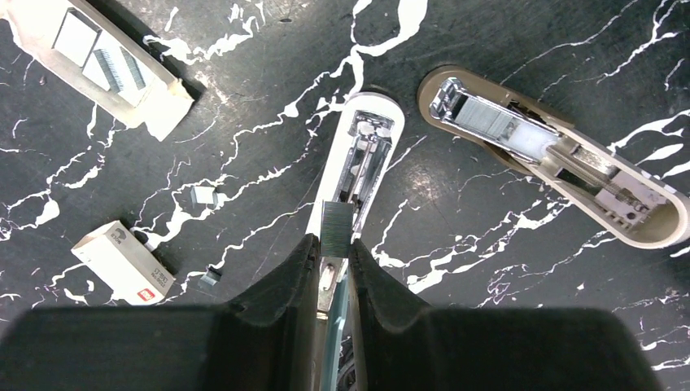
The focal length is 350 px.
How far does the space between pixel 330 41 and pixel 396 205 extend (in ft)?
0.308

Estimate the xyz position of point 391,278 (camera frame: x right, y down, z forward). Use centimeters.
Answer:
(1.4, 2.1, 9.5)

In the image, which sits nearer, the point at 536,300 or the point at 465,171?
the point at 465,171

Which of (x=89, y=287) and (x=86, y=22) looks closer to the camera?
(x=86, y=22)

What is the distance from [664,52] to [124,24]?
0.772ft

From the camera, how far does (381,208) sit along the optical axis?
0.202m

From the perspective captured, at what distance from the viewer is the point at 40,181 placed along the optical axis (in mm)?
199

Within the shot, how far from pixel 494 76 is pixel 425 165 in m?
0.053

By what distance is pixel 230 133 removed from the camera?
0.179 metres

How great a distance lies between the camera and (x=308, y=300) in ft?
0.289

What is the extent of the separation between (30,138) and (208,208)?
0.097 meters

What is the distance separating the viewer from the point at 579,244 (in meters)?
0.212

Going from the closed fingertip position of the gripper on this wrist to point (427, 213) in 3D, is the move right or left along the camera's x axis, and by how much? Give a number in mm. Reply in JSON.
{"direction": "right", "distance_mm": 54}

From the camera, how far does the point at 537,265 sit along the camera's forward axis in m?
0.223

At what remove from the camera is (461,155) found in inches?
7.17

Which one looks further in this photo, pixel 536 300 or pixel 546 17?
pixel 536 300

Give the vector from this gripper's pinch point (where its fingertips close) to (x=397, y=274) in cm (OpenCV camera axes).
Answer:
(4.1, 3.2, 8.2)

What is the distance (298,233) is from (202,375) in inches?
7.30

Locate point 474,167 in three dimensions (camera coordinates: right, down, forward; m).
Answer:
(0.072, -0.017, 0.186)

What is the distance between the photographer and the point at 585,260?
0.219m

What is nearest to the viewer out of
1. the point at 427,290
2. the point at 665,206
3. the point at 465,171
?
the point at 665,206

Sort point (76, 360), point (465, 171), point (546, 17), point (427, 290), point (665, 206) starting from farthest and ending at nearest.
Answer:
point (427, 290) → point (465, 171) → point (546, 17) → point (665, 206) → point (76, 360)

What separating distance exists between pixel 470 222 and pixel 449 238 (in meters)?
0.016

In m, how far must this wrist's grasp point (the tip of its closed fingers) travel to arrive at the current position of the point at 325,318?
0.051

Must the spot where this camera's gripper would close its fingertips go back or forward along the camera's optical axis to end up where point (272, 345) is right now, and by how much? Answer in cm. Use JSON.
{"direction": "back", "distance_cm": 10.3}

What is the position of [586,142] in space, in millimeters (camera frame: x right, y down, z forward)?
(99, -22, 139)

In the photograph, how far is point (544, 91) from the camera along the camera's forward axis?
162 mm
